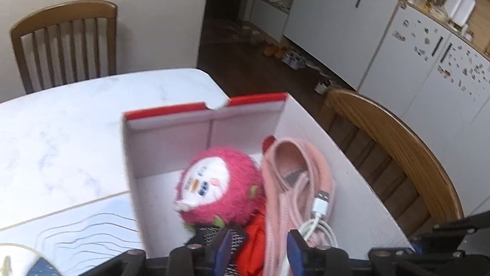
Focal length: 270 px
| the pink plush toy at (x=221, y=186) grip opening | 92 mm. |
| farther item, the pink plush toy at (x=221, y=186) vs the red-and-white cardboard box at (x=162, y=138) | The red-and-white cardboard box. |
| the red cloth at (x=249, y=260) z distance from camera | 253 mm. |
